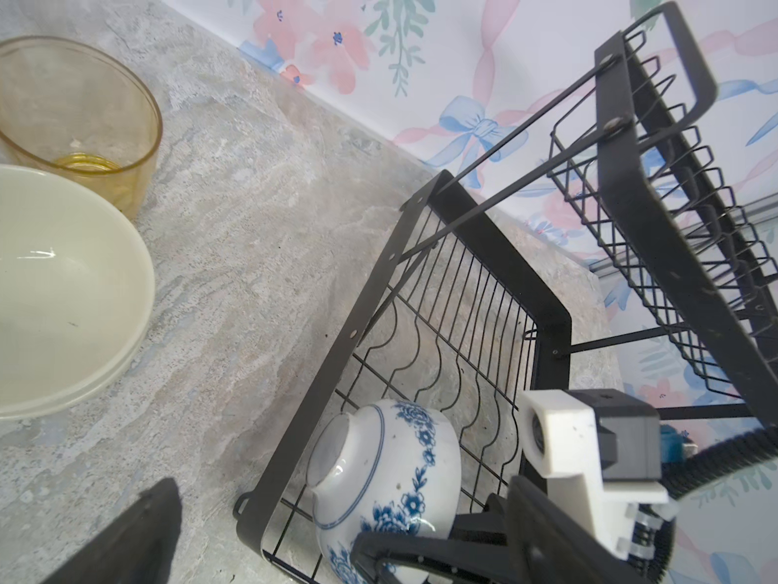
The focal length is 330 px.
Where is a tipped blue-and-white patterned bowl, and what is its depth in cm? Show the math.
Position in the image: (384, 477)
Endpoints: (312, 509), (460, 479)
Span in pixels = √((460 − 312)² + (509 − 479)²) = 151 px
Actual span ≈ 8.7 cm
Depth = focal length × actual span ÷ span in pixels = 330 × 8.7 ÷ 151 = 19.0 cm
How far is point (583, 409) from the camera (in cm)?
14.0
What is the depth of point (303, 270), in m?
0.339
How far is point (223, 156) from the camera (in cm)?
32.8
